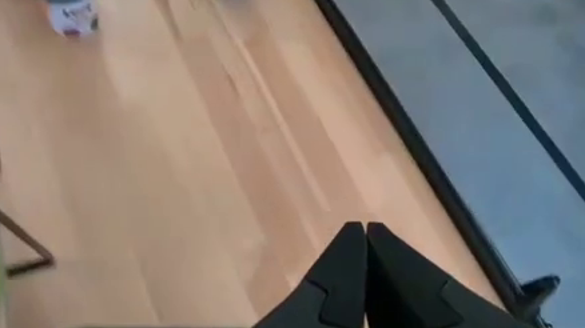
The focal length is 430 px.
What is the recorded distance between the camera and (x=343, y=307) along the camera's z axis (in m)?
0.064

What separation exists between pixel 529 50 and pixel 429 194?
78.75 inches

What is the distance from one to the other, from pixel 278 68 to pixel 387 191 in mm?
239

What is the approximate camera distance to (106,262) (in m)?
0.472

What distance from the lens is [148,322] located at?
1.482 feet

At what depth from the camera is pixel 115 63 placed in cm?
59.0

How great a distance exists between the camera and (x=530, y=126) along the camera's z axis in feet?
6.341

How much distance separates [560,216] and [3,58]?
6.240ft

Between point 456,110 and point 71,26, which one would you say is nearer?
point 71,26

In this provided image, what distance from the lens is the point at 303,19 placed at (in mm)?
698

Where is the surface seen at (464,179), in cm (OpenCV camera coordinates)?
(69.8, 6.2, 171.7)

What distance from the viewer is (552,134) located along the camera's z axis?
1.928m

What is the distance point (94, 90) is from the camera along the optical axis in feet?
1.857

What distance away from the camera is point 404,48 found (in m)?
2.006

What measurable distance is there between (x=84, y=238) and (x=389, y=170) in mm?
385

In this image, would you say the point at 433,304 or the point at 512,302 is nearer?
the point at 433,304

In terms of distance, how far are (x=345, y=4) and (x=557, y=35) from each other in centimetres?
121.5

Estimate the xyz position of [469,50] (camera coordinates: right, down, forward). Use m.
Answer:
(0.871, -0.560, 2.089)

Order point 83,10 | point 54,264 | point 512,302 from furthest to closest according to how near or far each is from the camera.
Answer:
point 83,10 → point 512,302 → point 54,264

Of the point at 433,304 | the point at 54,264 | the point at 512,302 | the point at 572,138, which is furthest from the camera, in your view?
the point at 572,138

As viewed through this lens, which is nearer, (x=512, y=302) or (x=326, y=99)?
(x=512, y=302)

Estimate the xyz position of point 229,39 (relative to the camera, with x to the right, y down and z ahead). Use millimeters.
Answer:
(-92, -183, 648)

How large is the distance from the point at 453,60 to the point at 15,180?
1.944m
